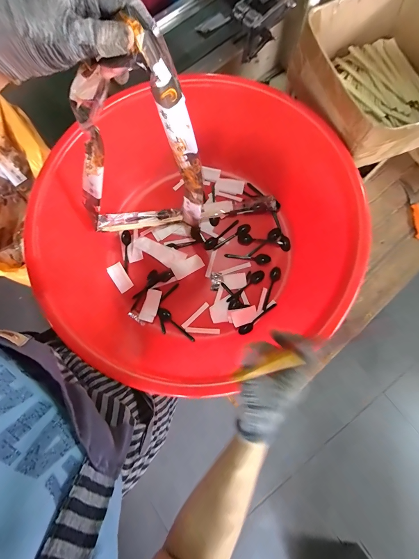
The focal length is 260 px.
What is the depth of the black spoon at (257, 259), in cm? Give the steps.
Opposite edges: (224, 256), (270, 256)
Real span parallel to the image plane ≈ 12.5 cm
Span in pixels = 270 - 224 = 46 px
Distance from the camera = focal length · real span / span in pixels = 260 · 12.5 / 46 = 70.7 cm
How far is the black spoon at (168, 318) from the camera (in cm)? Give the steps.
Opposite edges: (160, 307), (192, 342)
Real span parallel to the image plane ≈ 12.5 cm
Span in pixels = √((192 - 160)² + (342 - 307)²) = 47 px
Distance from the camera = focal length · real span / span in pixels = 260 · 12.5 / 47 = 69.1 cm
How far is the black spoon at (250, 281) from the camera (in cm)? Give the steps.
Opposite edges: (226, 300), (262, 270)
Real span parallel to the image plane ≈ 12.4 cm
Span in pixels = √((262 - 226)² + (300 - 270)²) = 47 px
Distance from the camera = focal length · real span / span in pixels = 260 · 12.4 / 47 = 68.6 cm
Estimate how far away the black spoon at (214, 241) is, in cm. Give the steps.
Opposite edges: (204, 245), (238, 222)
Real span parallel to the image plane ≈ 11.6 cm
Span in pixels = √((238 - 204)² + (245 - 222)²) = 41 px
Distance from the camera = focal length · real span / span in pixels = 260 · 11.6 / 41 = 73.6 cm
